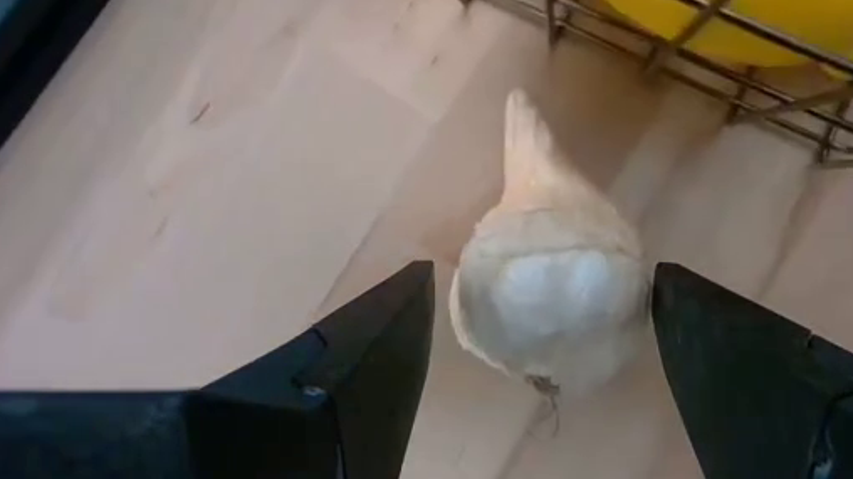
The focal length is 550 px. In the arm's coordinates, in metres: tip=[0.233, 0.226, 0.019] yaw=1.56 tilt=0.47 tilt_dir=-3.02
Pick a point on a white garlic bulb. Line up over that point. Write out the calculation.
White garlic bulb: at (544, 283)
Where the gripper would land: (550, 282)
Gap right in the picture ≈ -0.001 m
Gap up in the picture ≈ 0.000 m
Picture right, in the arm's axes = (cos(yaw), sin(yaw)) = (cos(1.56), sin(1.56)) = (0.011, 1.000)
Picture up, in the arm's axes = (-sin(yaw), cos(yaw)) = (-1.000, 0.011)
Move = gap right × picture right + gap up × picture up = -0.001 × (0.011, 1.000) + 0.000 × (-1.000, 0.011) = (0.000, -0.001) m
Target = tip + move = (0.233, 0.226) + (0.000, -0.001) = (0.233, 0.225) m
Distance to move = √(0.000² + (-0.001)²) = 0.001 m
Lined up before moving (within 0.02 m)? 0.001 < 0.02, so yes
